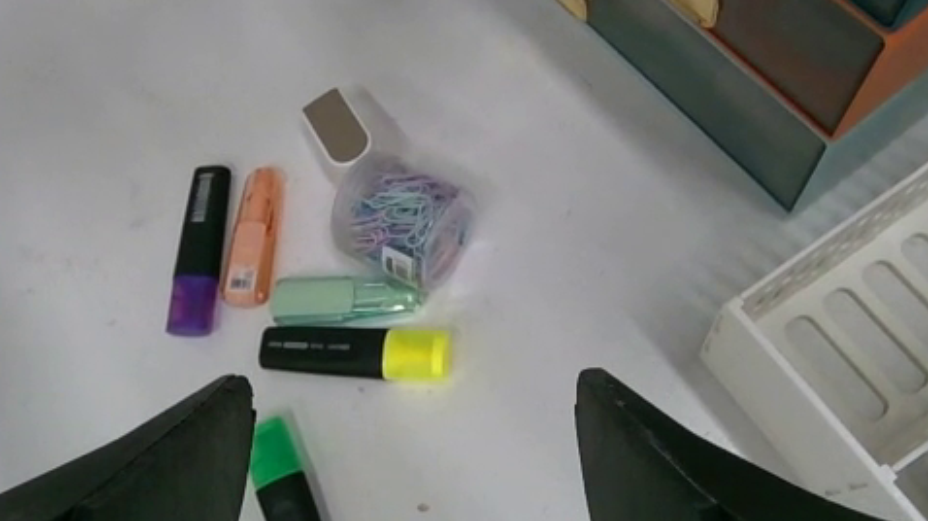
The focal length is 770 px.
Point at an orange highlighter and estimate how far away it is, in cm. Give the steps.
Location: (253, 245)
Opposite edges: (244, 307), (261, 170)
Apparent size = √((261 - 244)² + (307 - 170)²) = 138 px
Actual size ≈ 8.4 cm
Depth = focal length · actual size / apparent size = 770 · 8.4 / 138 = 46.9 cm
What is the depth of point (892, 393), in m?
0.351
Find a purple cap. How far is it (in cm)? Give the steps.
Location: (193, 298)
Opposite edges: (189, 335), (196, 277)
Apparent size = √((196 - 189)² + (335 - 277)²) = 58 px
Actual size ≈ 3.3 cm
Depth = focal length · actual size / apparent size = 770 · 3.3 / 58 = 43.8 cm
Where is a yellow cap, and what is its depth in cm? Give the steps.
Location: (418, 352)
Opposite edges: (383, 354), (449, 354)
Apparent size = 449 - 383 = 66 px
Actual size ≈ 3.4 cm
Depth = focal length · actual size / apparent size = 770 · 3.4 / 66 = 39.7 cm
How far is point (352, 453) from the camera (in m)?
0.401
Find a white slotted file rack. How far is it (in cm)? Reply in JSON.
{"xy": [884, 341], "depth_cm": 35.9}
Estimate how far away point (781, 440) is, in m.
0.343
